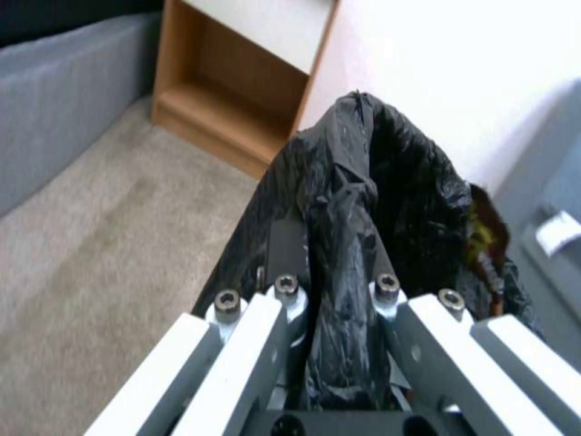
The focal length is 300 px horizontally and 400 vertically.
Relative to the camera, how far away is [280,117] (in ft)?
3.610

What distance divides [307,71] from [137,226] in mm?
483

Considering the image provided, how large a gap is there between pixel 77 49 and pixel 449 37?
102.5cm

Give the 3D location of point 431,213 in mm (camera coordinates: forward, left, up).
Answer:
(218, -105, 2)

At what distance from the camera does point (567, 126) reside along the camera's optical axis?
941mm

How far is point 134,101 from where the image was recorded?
86.6 centimetres

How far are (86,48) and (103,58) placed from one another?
6.2 centimetres

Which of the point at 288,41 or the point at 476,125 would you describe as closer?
the point at 288,41

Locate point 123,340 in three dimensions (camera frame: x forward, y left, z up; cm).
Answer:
(44.3, 25.2, -14.1)

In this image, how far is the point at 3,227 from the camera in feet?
1.561

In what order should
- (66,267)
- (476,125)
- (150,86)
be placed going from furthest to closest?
(476,125), (150,86), (66,267)

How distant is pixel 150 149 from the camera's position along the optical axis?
0.768 m

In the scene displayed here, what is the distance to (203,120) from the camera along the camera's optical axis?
0.842 m

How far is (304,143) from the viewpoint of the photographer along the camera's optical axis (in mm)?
143

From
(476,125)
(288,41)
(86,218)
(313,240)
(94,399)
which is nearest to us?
(313,240)

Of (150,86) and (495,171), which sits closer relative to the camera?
(150,86)

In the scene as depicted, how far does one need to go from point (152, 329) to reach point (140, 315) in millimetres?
28

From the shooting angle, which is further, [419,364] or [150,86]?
[150,86]

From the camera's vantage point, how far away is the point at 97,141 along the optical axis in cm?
69.8

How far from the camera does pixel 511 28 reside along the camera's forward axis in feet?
3.014

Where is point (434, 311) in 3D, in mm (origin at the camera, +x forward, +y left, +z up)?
(83, -41, -20)

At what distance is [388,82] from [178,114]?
27.71 inches

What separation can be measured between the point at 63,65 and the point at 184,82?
456 mm
